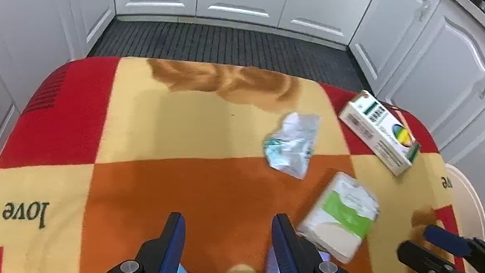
Scanning this photo from top to bottom, which of the crumpled wrapper near <291, 144> or the white-and-green wrapped pack near <341, 220> do you reach last?
1. the crumpled wrapper 2. the white-and-green wrapped pack
2
Which half of the picture would contain the white-and-green wrapped pack near <341, 220>, left or right, after a flip that keeps the left and right edges where they are?
1. left 2. right
2
Measuring in pixels up from the bottom edge of the photo, is the white-and-green wrapped pack near <341, 220> at a greater height than the crumpled wrapper near <291, 144>?
1. yes 2. no
2
